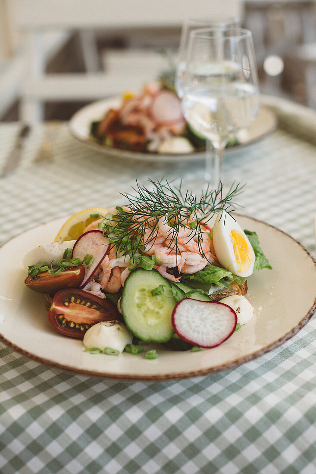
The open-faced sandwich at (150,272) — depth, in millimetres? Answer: 502 millimetres
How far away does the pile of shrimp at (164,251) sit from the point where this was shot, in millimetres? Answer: 514 millimetres
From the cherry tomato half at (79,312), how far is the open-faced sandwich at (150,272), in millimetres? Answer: 60 millimetres
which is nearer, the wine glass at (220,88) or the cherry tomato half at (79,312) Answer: the cherry tomato half
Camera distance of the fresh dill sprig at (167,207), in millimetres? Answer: 528 millimetres
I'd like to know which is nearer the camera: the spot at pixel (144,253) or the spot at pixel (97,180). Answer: the spot at pixel (144,253)
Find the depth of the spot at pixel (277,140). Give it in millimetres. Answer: 957 millimetres
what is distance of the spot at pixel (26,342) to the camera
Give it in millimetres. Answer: 474 millimetres
